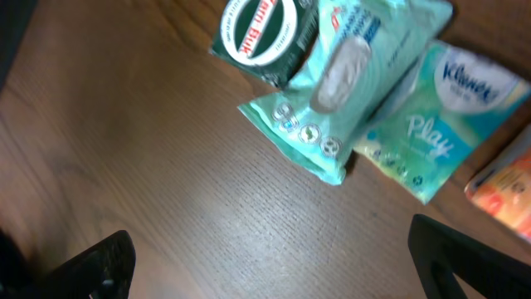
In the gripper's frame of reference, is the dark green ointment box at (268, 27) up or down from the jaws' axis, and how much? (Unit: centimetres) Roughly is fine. Up 7 centimetres
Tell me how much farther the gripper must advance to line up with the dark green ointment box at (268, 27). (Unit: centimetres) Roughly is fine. Around 13 centimetres
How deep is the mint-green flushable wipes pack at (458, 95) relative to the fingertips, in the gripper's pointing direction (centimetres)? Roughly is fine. Around 6 centimetres
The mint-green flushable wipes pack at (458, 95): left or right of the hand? Right
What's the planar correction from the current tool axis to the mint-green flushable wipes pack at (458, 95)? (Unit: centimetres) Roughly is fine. Right 10 centimetres, up 4 centimetres
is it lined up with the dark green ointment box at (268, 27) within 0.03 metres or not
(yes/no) No
